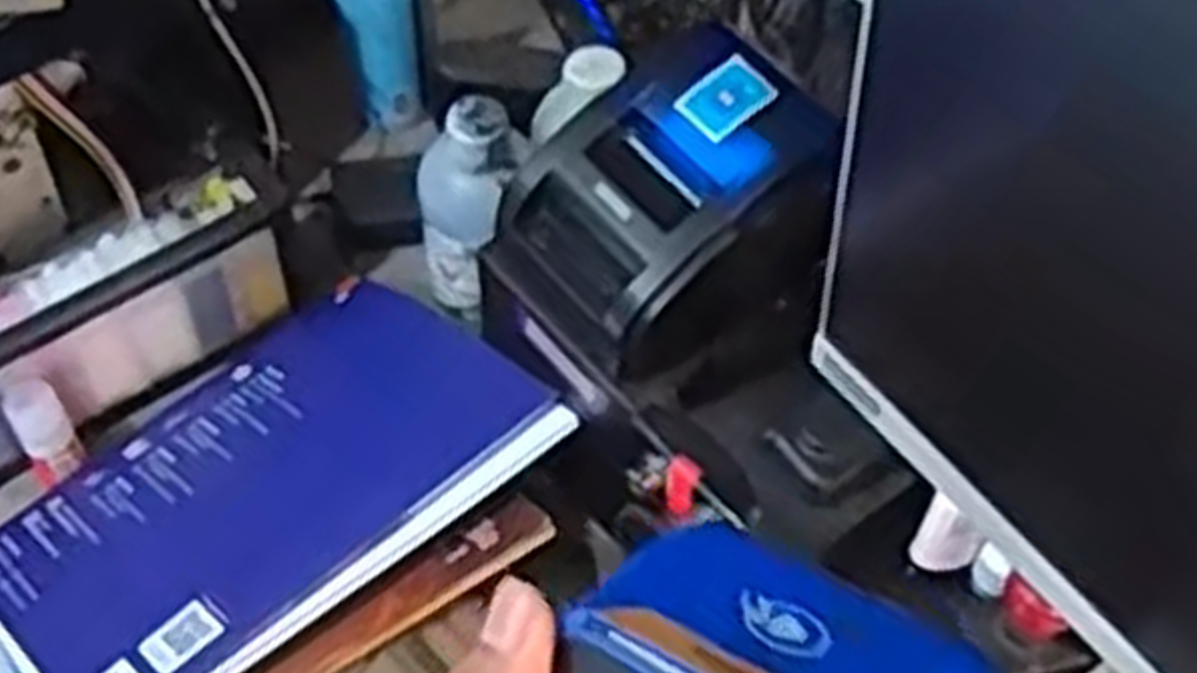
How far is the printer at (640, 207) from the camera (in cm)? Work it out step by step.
Endpoints: (698, 25), (698, 383)
Actual span ≈ 17.8 cm
Span in the image = 383 − 25 = 358 px
Focal length ≈ 1590 px
Distance = focal length × actual span ÷ span in the image = 1590 × 17.8 ÷ 358 = 79.1 cm
